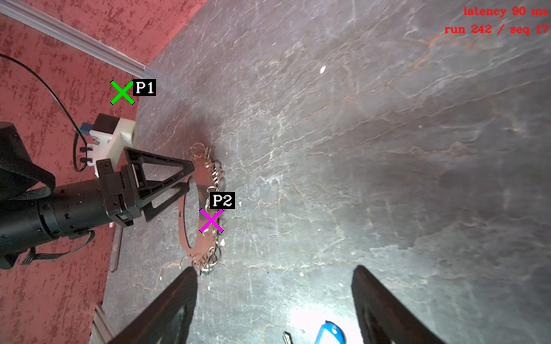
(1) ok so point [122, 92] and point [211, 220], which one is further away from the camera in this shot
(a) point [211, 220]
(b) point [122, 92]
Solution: (b) point [122, 92]
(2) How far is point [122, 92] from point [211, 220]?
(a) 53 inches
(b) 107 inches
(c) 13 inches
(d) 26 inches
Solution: (d) 26 inches
